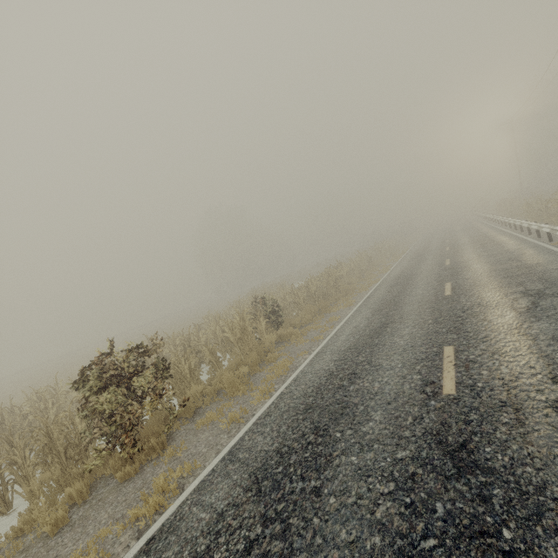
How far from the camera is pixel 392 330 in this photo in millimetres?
7809

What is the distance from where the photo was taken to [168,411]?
7.34m

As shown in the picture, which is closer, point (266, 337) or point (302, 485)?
point (302, 485)

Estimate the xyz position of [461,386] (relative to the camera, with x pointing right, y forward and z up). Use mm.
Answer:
(2854, 4359, -1682)

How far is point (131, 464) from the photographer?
5.99 m

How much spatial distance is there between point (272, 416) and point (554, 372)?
4.61m

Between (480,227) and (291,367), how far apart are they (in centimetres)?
2667

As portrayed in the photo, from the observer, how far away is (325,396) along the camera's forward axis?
5.58m

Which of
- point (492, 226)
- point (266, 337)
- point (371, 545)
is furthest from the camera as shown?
point (492, 226)

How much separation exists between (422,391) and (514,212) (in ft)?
107

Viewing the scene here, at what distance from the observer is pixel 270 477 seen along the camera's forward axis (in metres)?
3.92

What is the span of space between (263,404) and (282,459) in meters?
2.42

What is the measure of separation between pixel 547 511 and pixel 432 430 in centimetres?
134

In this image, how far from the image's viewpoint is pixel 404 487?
119 inches

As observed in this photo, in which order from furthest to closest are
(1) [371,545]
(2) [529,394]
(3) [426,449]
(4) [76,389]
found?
(4) [76,389] → (2) [529,394] → (3) [426,449] → (1) [371,545]

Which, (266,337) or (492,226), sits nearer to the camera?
(266,337)

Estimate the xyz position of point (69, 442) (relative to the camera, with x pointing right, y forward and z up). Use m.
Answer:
(-4.93, 6.56, -3.85)

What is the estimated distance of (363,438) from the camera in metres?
4.00

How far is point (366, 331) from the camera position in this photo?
8508 mm

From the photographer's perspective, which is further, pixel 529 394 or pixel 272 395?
pixel 272 395

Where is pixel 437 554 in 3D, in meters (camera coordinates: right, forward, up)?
(1.32, 2.33, -2.30)

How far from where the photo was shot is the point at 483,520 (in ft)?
8.08
